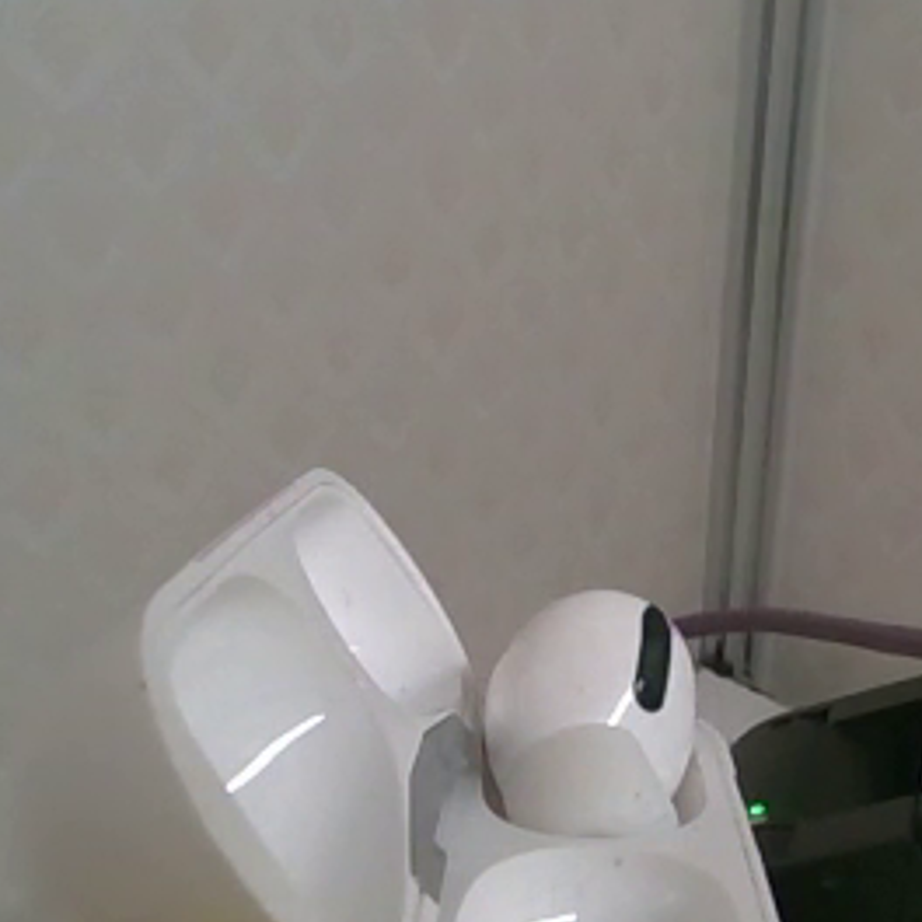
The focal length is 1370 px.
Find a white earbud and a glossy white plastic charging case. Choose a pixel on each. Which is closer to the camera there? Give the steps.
White earbud: pixel (591, 693), depth ≈ 9.2 cm
Glossy white plastic charging case: pixel (274, 843), depth ≈ 6.6 cm
Compare the depths: 6.6 < 9.2
Answer: glossy white plastic charging case
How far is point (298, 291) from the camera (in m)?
0.631
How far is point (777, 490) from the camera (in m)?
0.921
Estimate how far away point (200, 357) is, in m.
0.606
